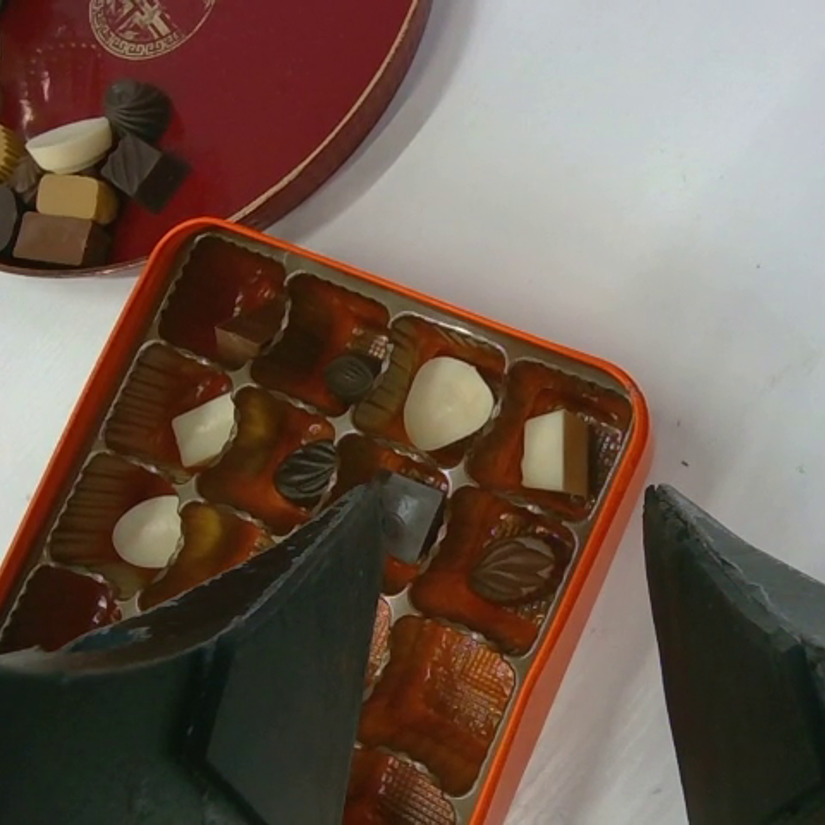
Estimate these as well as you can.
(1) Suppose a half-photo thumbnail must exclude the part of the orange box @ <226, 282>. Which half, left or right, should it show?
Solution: Right.
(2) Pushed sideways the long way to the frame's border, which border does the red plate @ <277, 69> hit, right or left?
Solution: Right.
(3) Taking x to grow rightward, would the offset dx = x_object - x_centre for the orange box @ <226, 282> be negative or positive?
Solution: Negative.
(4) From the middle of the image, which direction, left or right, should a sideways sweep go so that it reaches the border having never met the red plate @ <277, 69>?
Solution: Right.
